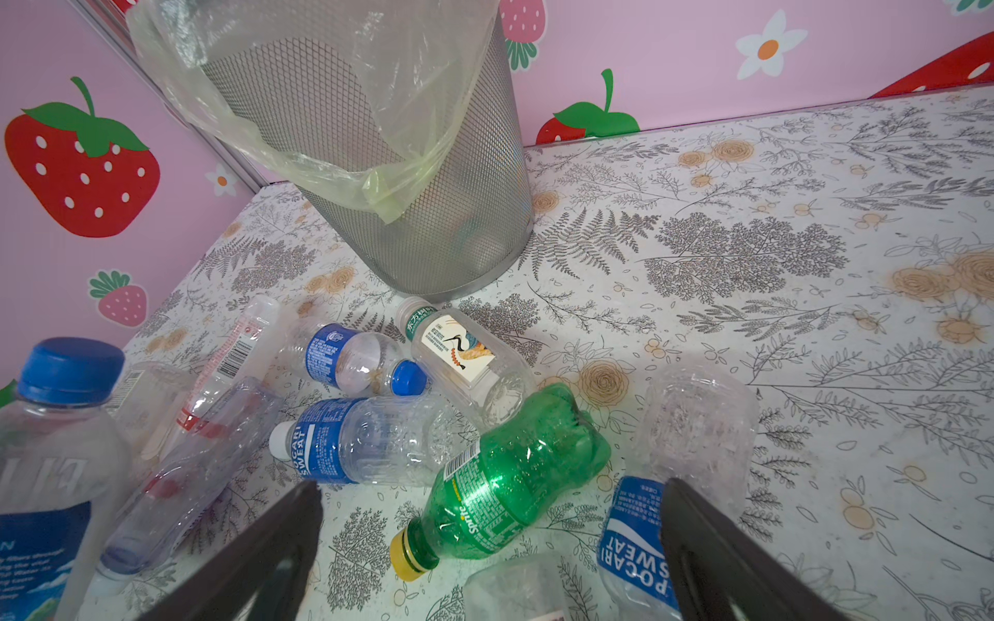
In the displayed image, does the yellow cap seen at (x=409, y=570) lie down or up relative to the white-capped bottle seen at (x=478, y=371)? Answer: Down.
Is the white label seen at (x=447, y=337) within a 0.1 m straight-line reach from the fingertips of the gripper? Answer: No.
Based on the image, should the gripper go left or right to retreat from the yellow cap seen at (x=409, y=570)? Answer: Right.
